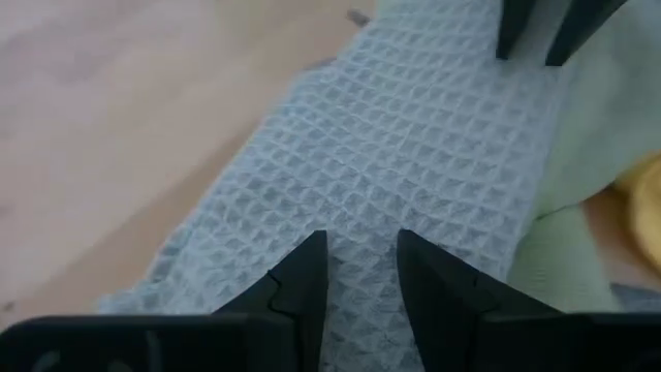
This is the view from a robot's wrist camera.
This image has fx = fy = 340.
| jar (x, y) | Not visible |
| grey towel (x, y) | column 414, row 134 |
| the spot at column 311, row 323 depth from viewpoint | 69mm |
